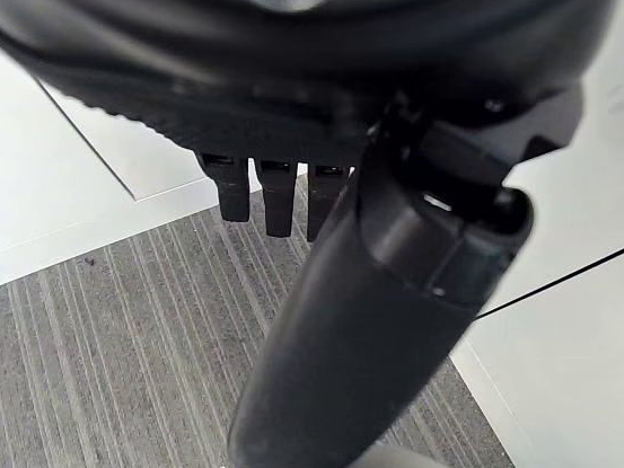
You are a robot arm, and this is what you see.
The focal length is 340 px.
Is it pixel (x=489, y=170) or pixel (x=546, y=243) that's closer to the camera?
Pixel (x=489, y=170).
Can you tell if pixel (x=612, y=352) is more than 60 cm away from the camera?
No.
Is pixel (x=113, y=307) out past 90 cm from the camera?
No.
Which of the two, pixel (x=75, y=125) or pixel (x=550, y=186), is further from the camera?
Pixel (x=75, y=125).
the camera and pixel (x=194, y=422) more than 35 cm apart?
Yes.
